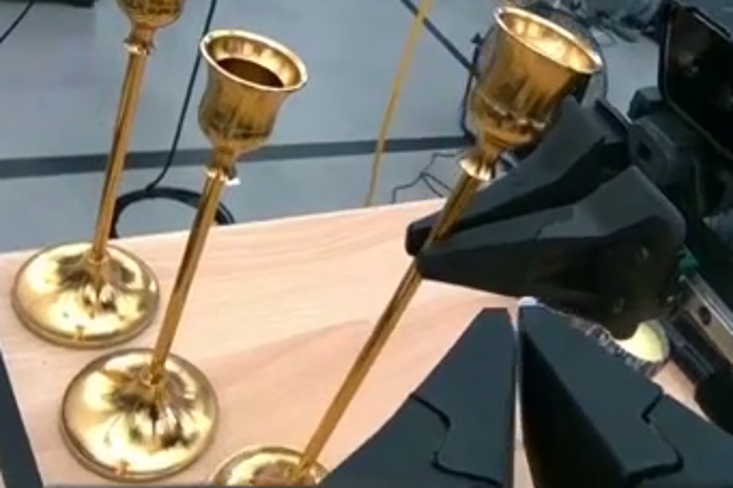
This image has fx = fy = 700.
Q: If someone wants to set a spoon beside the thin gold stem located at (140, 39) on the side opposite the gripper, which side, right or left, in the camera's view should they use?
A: Left
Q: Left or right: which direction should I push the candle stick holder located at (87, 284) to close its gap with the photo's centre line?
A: Right
